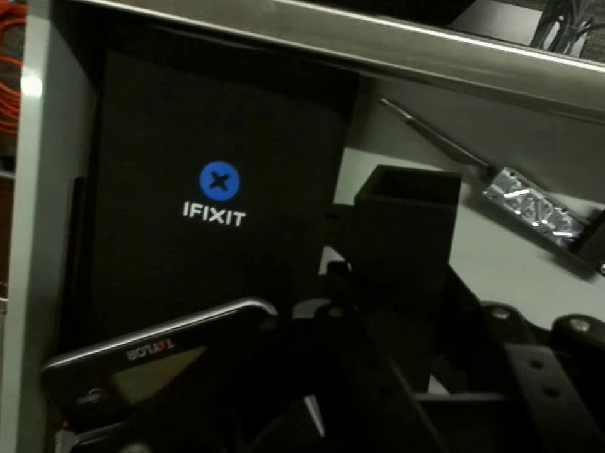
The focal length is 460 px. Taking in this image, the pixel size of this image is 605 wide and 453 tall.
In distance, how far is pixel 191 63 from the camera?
22.7 centimetres

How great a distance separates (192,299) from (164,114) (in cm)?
10.4

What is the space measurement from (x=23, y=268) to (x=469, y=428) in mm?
236

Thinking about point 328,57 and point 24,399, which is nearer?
point 328,57

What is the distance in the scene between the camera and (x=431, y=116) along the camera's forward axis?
26.0cm

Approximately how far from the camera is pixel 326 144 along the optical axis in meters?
0.24

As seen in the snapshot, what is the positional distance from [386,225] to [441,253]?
0.02 meters

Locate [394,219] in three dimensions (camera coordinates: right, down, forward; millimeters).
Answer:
(29, -2, 147)

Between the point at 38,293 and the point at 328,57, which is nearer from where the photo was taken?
the point at 328,57

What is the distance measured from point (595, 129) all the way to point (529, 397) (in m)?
0.22

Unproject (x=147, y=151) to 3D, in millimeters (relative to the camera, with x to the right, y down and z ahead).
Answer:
(-81, -39, 242)

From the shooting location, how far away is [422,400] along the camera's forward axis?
0.314 feet

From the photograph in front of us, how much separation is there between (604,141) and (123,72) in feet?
0.85

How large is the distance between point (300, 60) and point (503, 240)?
0.16m

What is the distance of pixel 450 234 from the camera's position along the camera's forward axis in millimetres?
144

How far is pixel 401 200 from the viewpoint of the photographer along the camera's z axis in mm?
145

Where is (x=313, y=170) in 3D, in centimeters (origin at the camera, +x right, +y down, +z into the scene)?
(0.6, -3.0, 24.5)

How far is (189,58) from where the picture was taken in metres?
0.23

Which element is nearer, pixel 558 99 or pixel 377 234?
pixel 377 234

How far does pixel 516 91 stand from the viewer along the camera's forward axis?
0.19 metres

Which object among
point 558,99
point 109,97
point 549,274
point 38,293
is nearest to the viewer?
point 558,99

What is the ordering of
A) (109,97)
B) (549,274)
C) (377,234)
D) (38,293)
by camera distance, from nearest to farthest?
(377,234), (109,97), (38,293), (549,274)

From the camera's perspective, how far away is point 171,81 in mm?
230
